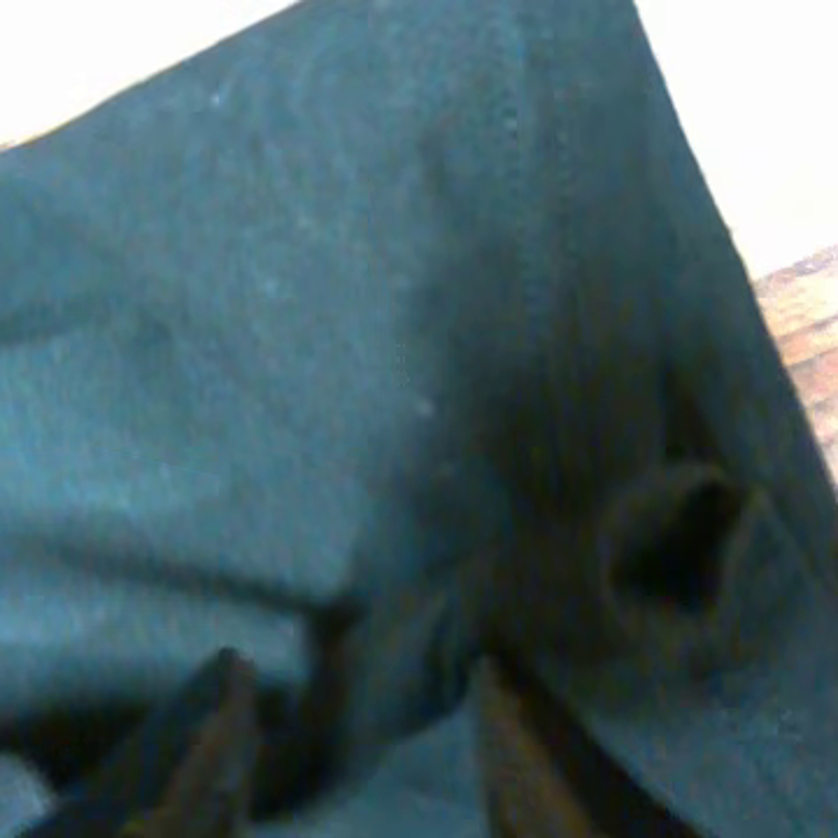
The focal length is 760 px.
Along where the gripper points, the separation between its tips and the black cloth seen at (308, 341) is 4.5 cm.
To bring the jaws onto the black cloth seen at (308, 341) vertically in the wrist view, the gripper should travel 3.1 cm up.
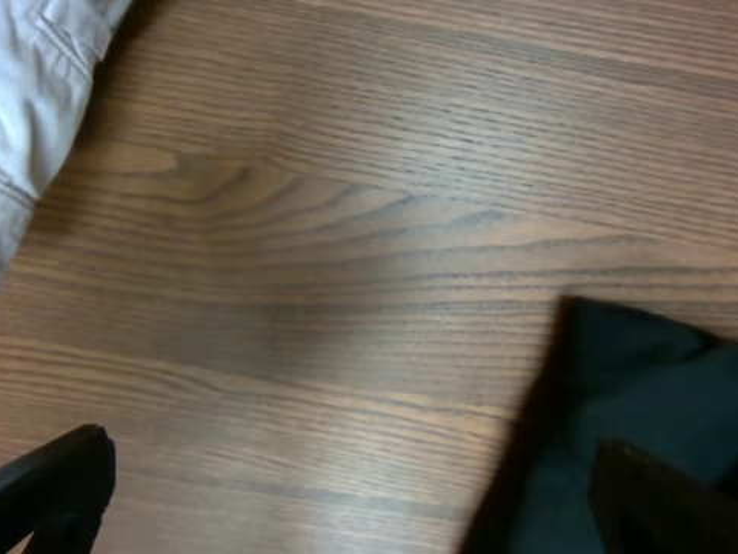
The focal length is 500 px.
Along where the gripper points, the separation between its tips and the black cloth seen at (731, 407) is 14.4 cm.
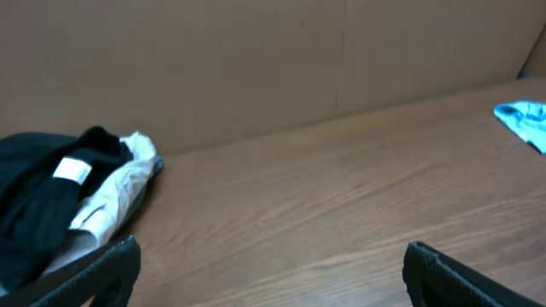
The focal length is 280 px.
Along where the gripper points, the separation between its tips and the black cloth seen at (40, 197) is 18.4 cm.
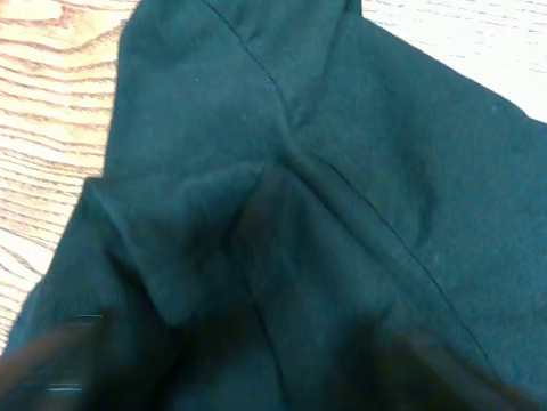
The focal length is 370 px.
Along where the gripper points, the separation between its tips and the black cloth seen at (333, 201) is 6.8 cm.
